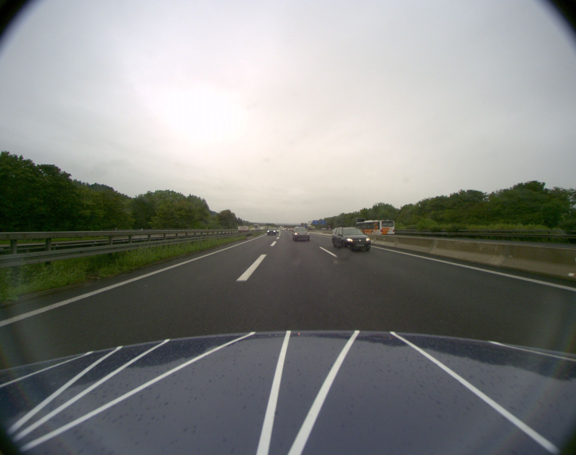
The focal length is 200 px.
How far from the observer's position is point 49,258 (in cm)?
592

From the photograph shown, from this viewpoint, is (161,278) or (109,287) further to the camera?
(161,278)

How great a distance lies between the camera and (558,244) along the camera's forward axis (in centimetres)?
1733

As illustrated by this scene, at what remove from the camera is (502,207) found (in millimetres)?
45895

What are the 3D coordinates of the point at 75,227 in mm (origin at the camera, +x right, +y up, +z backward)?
(-29149, 299, -27543)

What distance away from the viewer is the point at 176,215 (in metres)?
51.2

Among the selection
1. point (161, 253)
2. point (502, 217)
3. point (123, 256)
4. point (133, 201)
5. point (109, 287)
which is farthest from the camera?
point (133, 201)

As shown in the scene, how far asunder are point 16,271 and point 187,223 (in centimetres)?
5523

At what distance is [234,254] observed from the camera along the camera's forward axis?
1327 centimetres

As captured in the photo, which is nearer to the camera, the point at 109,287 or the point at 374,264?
the point at 109,287

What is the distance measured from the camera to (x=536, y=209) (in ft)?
139

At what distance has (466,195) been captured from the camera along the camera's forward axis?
58.1 metres

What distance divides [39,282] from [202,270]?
4.37 m

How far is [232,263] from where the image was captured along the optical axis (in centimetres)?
997

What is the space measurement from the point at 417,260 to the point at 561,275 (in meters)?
4.28

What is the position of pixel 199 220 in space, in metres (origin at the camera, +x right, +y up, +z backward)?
(-26.57, 2.59, -59.74)

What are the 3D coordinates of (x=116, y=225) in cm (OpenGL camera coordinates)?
(-2799, 70, -3273)

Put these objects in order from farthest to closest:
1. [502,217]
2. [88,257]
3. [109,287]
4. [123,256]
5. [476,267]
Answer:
[502,217] → [123,256] → [476,267] → [88,257] → [109,287]

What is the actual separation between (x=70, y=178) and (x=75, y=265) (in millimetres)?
28922

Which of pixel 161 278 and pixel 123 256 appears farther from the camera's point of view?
pixel 123 256

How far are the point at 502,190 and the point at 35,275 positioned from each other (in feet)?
266

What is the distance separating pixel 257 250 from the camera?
15095 mm

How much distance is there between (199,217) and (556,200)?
265 feet
